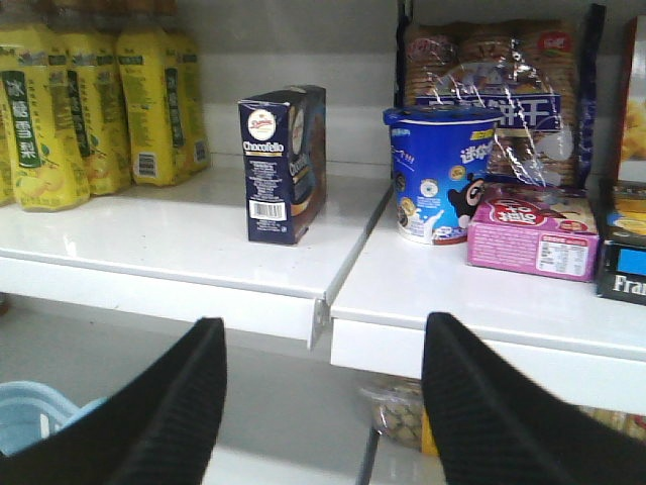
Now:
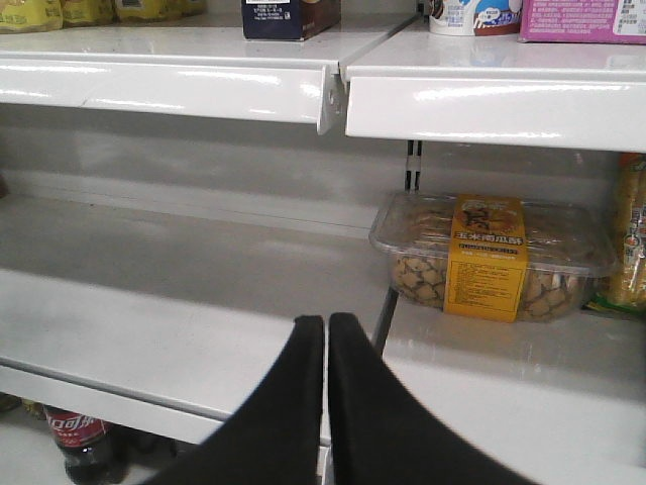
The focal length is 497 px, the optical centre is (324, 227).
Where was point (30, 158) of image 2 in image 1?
hidden
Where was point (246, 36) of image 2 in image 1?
[249, 239]
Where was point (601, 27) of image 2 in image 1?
[527, 263]
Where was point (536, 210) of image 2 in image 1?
hidden
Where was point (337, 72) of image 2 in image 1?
[323, 298]
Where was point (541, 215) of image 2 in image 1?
hidden
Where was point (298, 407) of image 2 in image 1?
on the gripper
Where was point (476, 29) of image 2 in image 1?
[434, 240]
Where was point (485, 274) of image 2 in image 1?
hidden
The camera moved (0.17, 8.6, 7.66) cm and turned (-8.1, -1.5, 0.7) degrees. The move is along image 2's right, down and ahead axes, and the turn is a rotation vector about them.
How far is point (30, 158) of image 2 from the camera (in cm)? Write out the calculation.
Same point in image 1: hidden, so can't triangulate
Depth by eye ~ 87.6 cm
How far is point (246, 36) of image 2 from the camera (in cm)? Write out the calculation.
Same point in image 1: (249, 239)
Lens distortion: small
Corrected for the turn = (249, 239) rotated by (8.1, 1.5, -0.7) degrees = (262, 169)
Parallax in y = 169 - 36 = 133 px
Pixels from centre = 169 - 227 = -58 px
Depth = (focal length * move down - pixels from centre * move ahead) / parallax = (497 * 8.6 - (-58) * 7.66) / 133 = (4274.2 - (-444.28)) / 133 = 4718.48 / 133 = 35.5 cm
